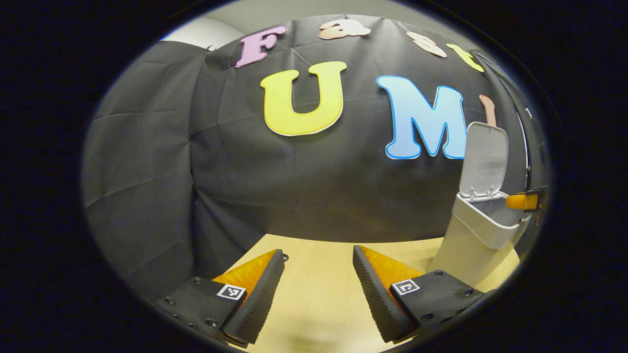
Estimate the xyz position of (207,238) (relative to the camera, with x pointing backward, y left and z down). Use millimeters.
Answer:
(-754, 662, 406)

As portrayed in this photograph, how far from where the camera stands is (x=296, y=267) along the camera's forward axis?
0.462 metres

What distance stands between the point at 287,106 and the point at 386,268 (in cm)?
60.1

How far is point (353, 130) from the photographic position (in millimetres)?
475

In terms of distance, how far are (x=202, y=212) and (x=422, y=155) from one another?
1.076 meters

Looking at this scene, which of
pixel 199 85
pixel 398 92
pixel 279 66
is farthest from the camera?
pixel 199 85

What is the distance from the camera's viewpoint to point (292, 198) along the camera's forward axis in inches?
23.42

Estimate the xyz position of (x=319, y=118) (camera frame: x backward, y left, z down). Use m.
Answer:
(-0.496, -0.021, -0.244)

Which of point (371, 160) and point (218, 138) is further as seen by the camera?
point (218, 138)

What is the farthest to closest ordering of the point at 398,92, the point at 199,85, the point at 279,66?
1. the point at 199,85
2. the point at 279,66
3. the point at 398,92

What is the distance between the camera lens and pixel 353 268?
43.8 cm

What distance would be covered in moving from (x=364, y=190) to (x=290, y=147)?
1.023ft

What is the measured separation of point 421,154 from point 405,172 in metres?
0.088

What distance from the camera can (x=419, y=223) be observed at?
466 mm

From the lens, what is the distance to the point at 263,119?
0.554 metres

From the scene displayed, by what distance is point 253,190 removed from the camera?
2.040ft

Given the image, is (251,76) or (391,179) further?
(251,76)

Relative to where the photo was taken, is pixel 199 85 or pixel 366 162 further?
pixel 199 85

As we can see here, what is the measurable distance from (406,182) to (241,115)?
710 mm

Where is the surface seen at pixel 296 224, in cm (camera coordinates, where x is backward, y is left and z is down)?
(-63.6, 7.1, 20.6)

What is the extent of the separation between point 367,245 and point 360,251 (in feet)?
1.695

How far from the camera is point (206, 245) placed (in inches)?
29.82

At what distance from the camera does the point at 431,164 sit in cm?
38.6
